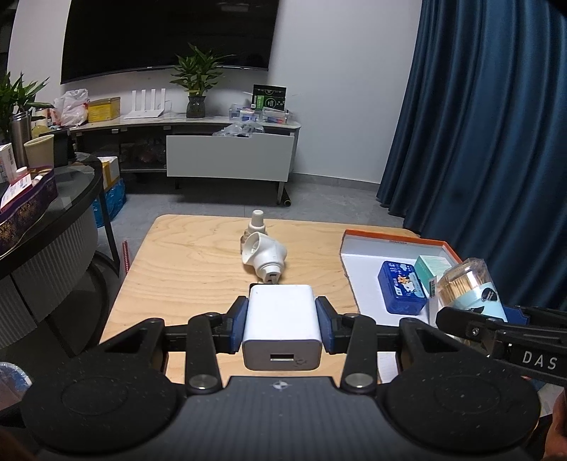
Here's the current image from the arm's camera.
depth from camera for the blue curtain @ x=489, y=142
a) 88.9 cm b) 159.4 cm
a

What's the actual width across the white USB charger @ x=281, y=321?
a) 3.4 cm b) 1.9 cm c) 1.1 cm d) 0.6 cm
a

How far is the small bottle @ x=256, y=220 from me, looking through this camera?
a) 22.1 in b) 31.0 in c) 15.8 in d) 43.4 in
c

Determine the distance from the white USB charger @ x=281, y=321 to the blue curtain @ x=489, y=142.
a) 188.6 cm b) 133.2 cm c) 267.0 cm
b

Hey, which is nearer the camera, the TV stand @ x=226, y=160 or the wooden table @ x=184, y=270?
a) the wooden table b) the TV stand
a

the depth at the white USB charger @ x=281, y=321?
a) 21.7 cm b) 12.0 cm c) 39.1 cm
b

